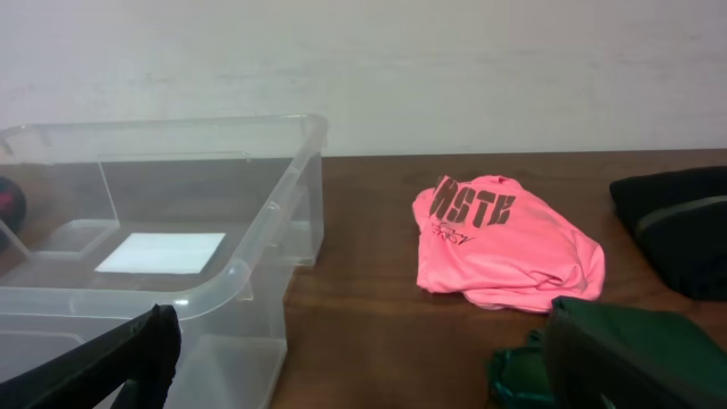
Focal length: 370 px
1. Compute the distance along the gripper's forward axis from the finger tips to the dark garment at (670, 203).
25.8 cm
2. In 3D, how far are the fingertips from the container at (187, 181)?
39.6 cm
3. Compute the lateral displacement of the dark garment at (670, 203) from the center of the fingertips.
30.5 cm to the right
